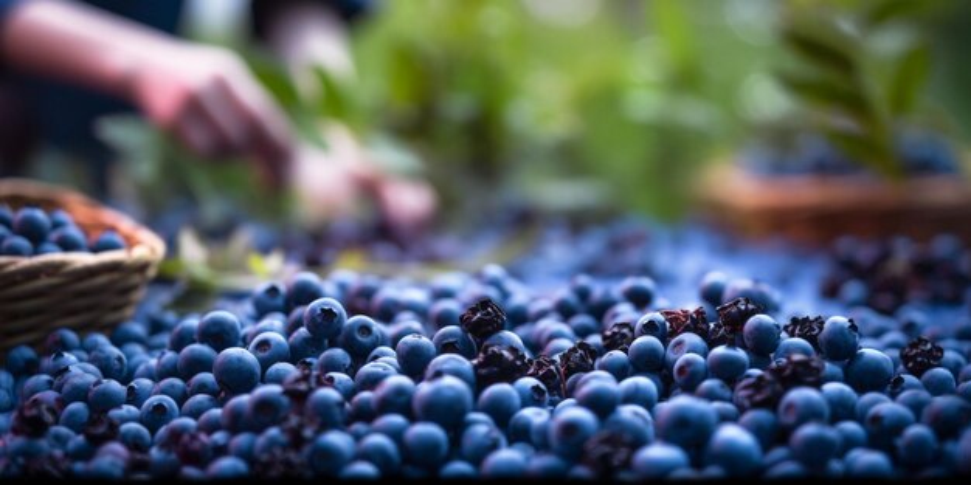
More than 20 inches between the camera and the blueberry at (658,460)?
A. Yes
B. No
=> B
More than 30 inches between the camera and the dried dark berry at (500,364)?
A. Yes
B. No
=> B
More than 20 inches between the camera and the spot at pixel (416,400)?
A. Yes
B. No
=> B
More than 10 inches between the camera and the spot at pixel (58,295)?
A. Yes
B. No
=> A
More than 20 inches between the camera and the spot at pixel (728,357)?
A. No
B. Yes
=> A
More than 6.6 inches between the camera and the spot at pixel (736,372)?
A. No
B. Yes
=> B
